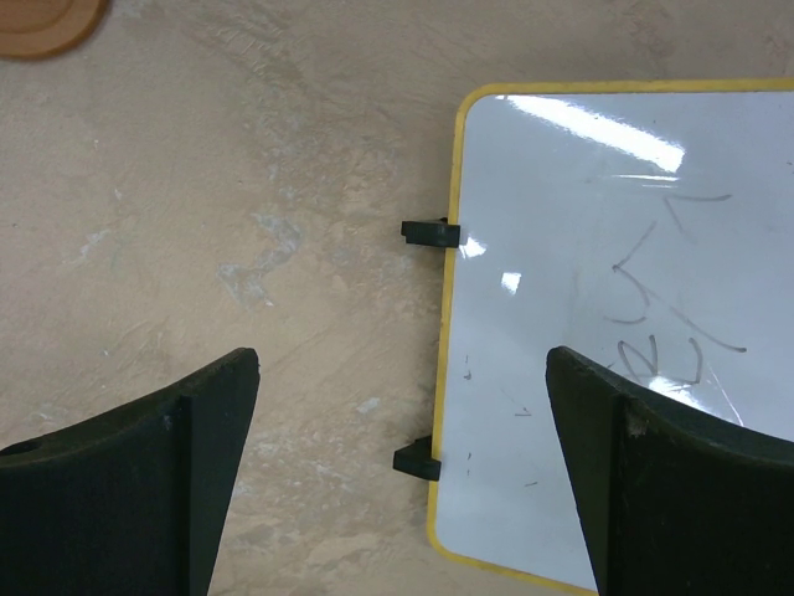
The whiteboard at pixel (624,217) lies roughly 6.7 inches from the fingertips.
